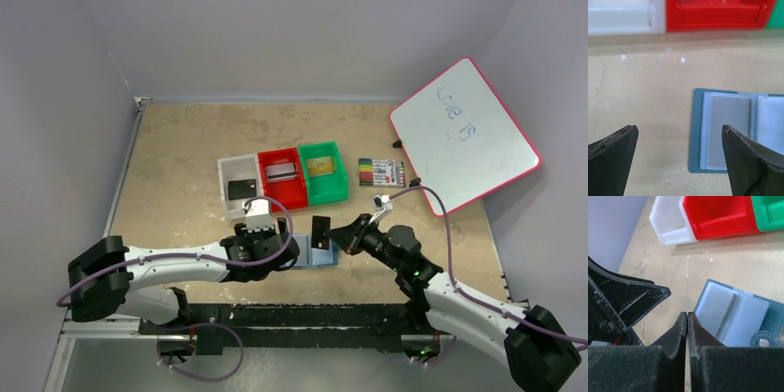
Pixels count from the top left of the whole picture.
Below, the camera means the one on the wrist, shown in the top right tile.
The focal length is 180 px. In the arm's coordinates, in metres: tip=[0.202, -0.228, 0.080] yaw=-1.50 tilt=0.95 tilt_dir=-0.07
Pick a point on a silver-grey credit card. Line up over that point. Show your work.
Silver-grey credit card: at (730, 111)
Where the gripper would land: (670, 125)
Error right in the image ≈ 0.076 m
Error up in the image ≈ 0.018 m
Image right, in the arm's axes = (cos(yaw), sin(yaw)) = (cos(-1.50), sin(-1.50)) = (0.071, -0.997)
Image up, in the arm's axes = (-sin(yaw), cos(yaw)) = (0.997, 0.071)
Move = error right * image right + error up * image up = 0.076 * (0.071, -0.997) + 0.018 * (0.997, 0.071) = (0.023, -0.074) m
Goal = tip + move = (0.202, -0.228) + (0.023, -0.074) = (0.225, -0.302) m
Distance to move = sqrt(0.023^2 + (-0.074)^2) = 0.077 m
Lined up already (within 0.02 m)? 0.077 >= 0.02, so no
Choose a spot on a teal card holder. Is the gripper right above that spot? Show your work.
Teal card holder: at (781, 122)
Where the gripper would land: (670, 125)
Error right in the image ≈ 0.141 m
Error up in the image ≈ 0.003 m
Image right, in the arm's axes = (cos(yaw), sin(yaw)) = (cos(-1.50), sin(-1.50)) = (0.071, -0.997)
Image up, in the arm's axes = (-sin(yaw), cos(yaw)) = (0.997, 0.071)
Move = error right * image right + error up * image up = 0.141 * (0.071, -0.997) + 0.003 * (0.997, 0.071) = (0.013, -0.140) m
Goal = tip + move = (0.202, -0.228) + (0.013, -0.140) = (0.215, -0.368) m
Distance to move = sqrt(0.013^2 + (-0.140)^2) = 0.141 m
Lined up (within 0.02 m)? 0.141 >= 0.02, so no
